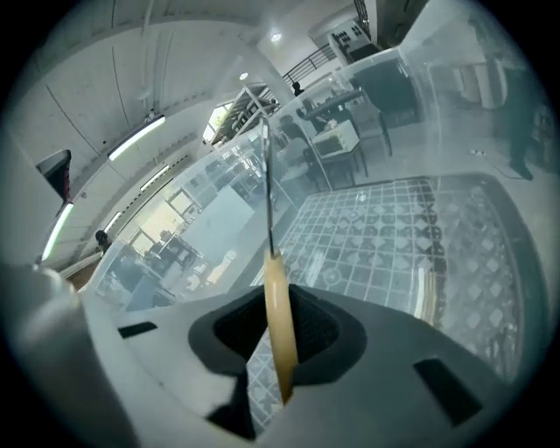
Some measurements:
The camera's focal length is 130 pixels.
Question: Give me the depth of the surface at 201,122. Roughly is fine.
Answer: 3.1 m, roughly.

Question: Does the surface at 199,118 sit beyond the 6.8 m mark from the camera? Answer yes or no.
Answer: no

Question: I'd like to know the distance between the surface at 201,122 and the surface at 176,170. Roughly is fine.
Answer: roughly 2.8 m

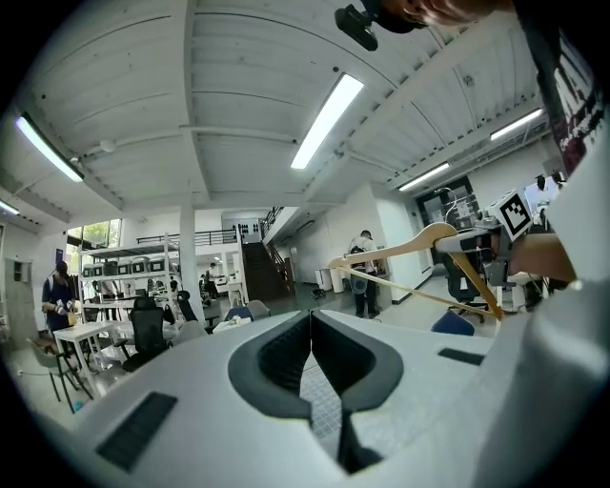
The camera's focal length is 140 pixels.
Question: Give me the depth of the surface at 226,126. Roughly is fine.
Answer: 1.2 m, roughly.

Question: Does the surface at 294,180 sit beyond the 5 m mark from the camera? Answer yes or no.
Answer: no

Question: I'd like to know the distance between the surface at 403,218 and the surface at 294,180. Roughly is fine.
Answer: roughly 3.0 m

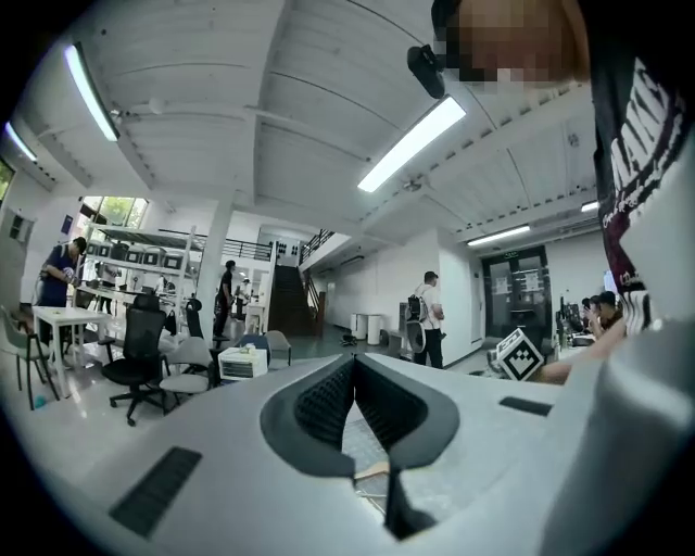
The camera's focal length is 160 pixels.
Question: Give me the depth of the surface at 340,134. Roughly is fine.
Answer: 1.3 m, roughly.

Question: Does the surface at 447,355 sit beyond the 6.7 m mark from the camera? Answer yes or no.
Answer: no

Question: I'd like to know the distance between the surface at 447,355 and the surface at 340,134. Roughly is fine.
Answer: roughly 3.9 m

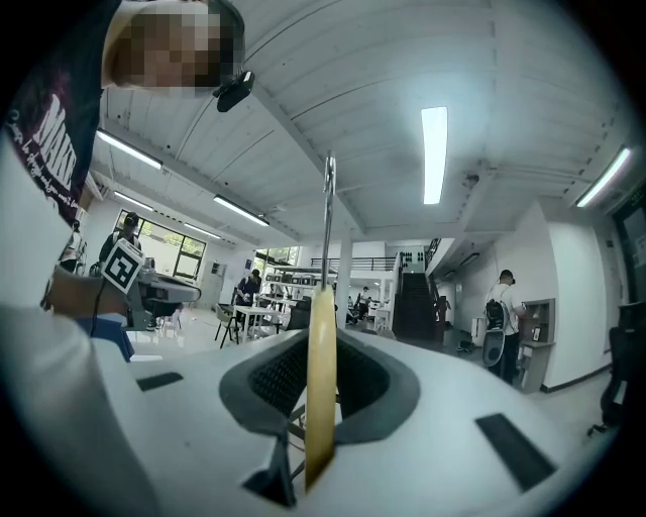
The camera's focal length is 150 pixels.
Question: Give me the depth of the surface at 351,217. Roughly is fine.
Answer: 2.6 m, roughly.

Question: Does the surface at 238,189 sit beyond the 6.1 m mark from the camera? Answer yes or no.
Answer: no

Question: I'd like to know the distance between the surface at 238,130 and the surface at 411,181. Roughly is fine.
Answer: roughly 2.3 m

